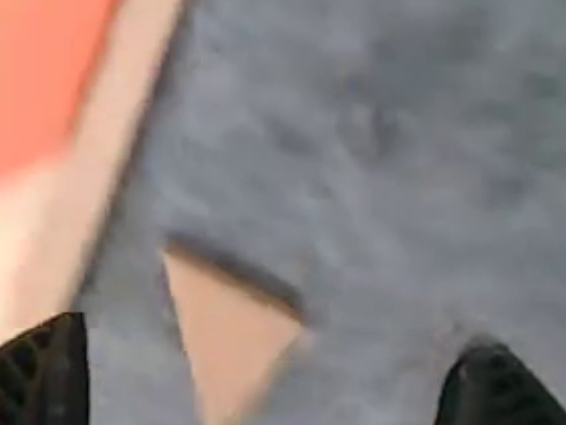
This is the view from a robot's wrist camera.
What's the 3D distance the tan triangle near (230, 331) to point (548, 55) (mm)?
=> 80 millimeters
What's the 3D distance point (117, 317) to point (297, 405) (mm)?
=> 46 millimeters
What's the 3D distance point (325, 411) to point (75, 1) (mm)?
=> 107 millimeters
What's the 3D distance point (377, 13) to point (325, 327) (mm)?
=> 68 millimeters
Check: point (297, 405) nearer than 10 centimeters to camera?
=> no
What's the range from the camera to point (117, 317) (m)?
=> 0.192 meters
